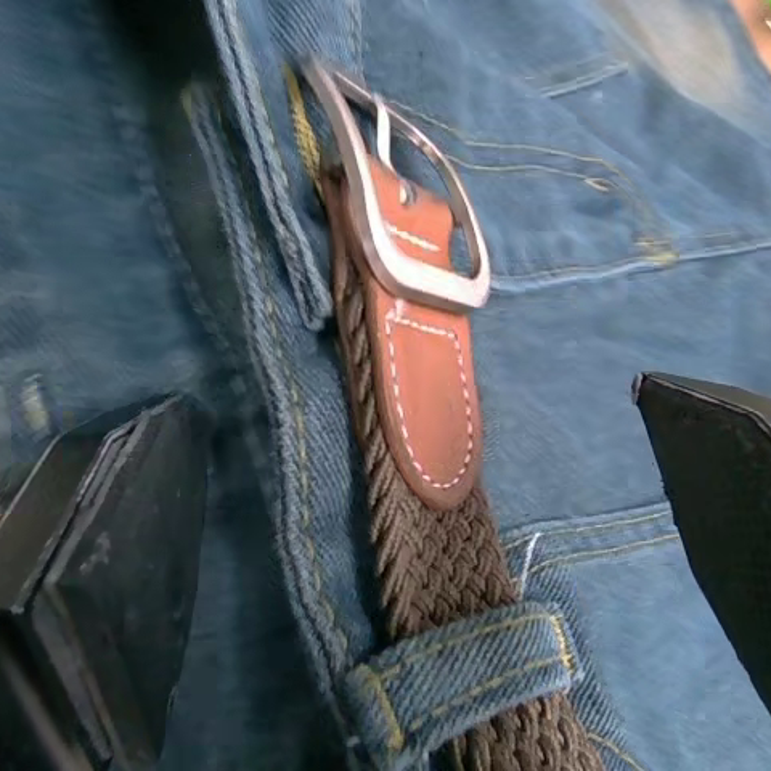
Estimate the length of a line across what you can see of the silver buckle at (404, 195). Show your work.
Actual size ≈ 4.4 cm
Endpoints: (360, 86), (450, 310)
Size in the image = √((450 - 360)² + (310 - 86)²) = 241 px
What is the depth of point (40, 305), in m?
0.095
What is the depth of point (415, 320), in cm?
10.6
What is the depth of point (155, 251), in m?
0.107
